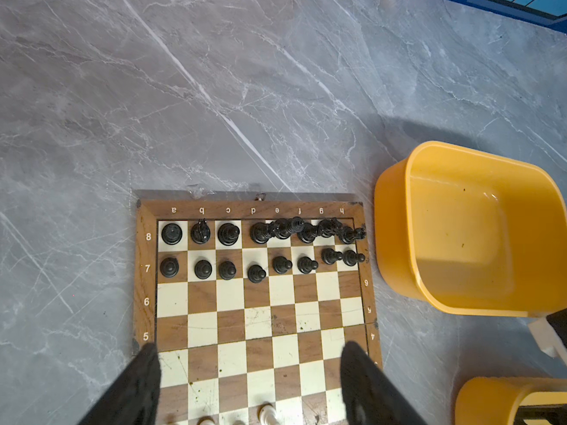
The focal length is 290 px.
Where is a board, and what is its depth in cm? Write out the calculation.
Position in the image: (249, 342)
Endpoints: (134, 329), (378, 329)
Apparent size = 378 - 134 = 244 px
True size ~ 23.8 cm
Depth = focal length * true size / apparent size = 290 * 23.8 / 244 = 28.3 cm
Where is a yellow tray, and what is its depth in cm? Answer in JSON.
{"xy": [474, 246], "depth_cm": 38.4}
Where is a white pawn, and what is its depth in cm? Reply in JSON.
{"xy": [269, 421], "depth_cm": 24.5}
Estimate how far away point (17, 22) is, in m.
0.275
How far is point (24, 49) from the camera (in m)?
0.273
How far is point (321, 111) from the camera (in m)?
0.359
